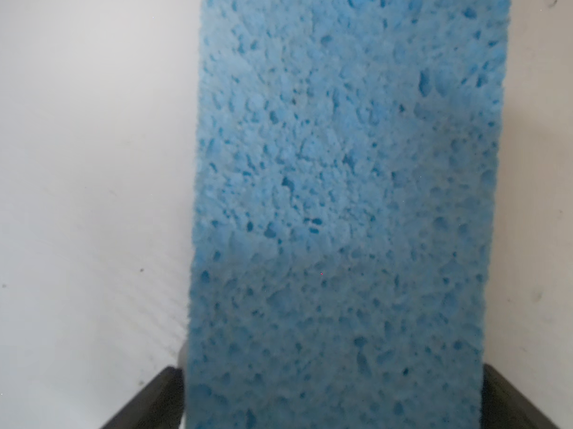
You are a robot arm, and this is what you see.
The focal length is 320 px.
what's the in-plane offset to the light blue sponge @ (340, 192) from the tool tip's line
Right 0.5cm, up 5.4cm.
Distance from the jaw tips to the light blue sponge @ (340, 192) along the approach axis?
0.8cm.
